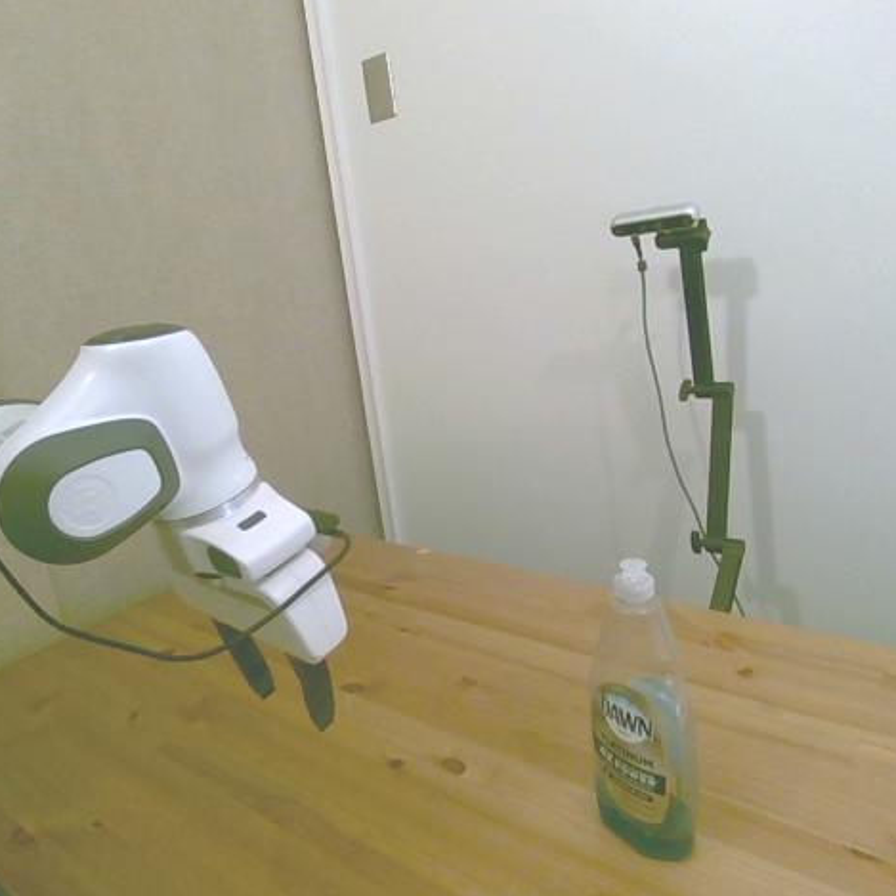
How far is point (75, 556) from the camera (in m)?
0.464
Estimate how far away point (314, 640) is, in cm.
52.3
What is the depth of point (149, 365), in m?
0.487
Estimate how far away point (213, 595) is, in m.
0.607
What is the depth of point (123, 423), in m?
0.470
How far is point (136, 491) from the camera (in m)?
0.471
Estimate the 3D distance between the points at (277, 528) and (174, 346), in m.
0.141
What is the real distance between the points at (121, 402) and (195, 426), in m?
0.051
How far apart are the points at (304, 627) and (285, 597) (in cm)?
2.7
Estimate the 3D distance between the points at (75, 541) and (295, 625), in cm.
15.3
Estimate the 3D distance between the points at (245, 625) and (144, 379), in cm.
21.6
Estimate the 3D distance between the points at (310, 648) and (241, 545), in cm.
8.8
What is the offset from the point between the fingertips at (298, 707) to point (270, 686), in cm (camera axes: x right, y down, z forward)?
-3.0, -1.0, 2.6
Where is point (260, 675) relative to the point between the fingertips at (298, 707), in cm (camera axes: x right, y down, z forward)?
-3.7, -2.3, 1.7
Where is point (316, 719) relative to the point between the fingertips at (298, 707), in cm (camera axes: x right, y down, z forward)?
2.1, -0.7, -4.6
